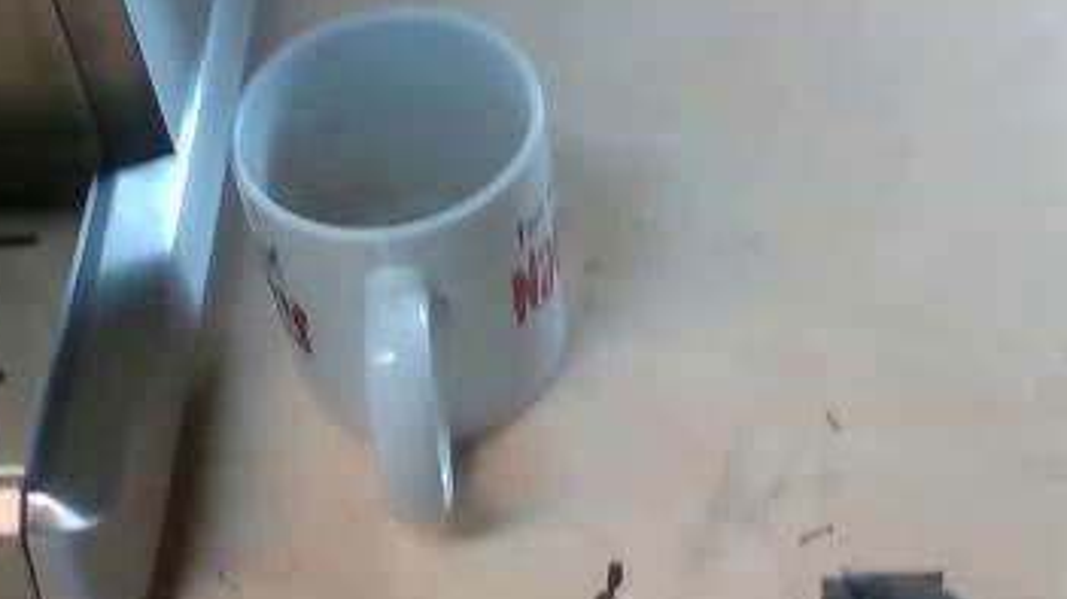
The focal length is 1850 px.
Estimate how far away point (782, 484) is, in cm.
50.1
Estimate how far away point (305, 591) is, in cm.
49.9
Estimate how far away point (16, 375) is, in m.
0.485
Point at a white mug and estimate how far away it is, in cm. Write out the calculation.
Pixel: (393, 135)
Edge pixels: (352, 15), (477, 429)
Apparent size = sqrt((477 - 352)^2 + (429 - 15)^2) = 432 px
Real size ≈ 11.8 cm
Distance = focal length * real size / apparent size = 1850 * 11.8 / 432 = 50.5 cm
